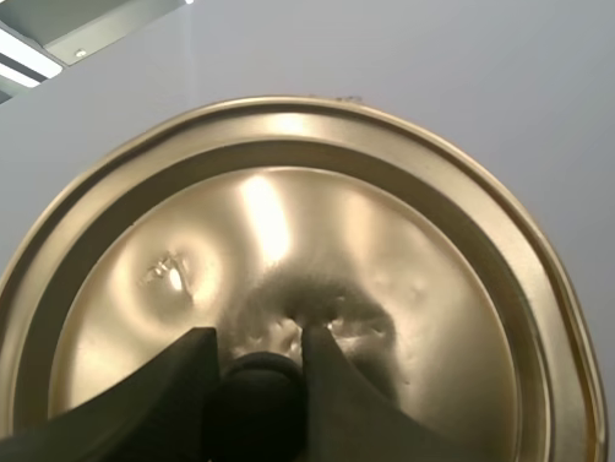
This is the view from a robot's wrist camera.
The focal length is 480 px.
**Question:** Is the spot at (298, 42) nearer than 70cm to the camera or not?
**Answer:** yep

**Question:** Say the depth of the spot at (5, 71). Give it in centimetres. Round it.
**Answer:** about 283cm

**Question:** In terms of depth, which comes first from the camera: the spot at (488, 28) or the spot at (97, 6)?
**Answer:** the spot at (488, 28)

